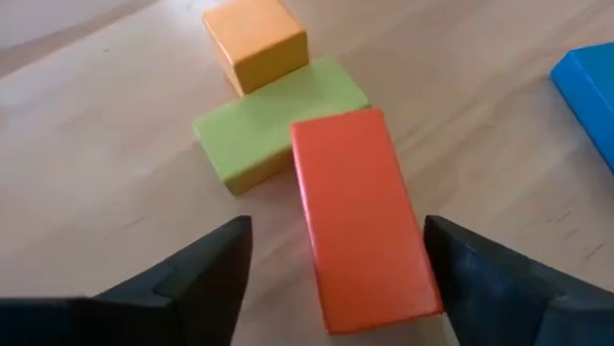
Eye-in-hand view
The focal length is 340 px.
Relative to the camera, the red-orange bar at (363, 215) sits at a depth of 0.095 m.
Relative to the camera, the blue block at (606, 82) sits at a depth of 0.124 m.
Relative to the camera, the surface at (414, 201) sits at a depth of 0.127 m.
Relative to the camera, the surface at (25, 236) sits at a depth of 0.130 m.
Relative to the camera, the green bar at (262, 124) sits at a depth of 0.127 m.
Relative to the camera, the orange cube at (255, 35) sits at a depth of 0.124 m.
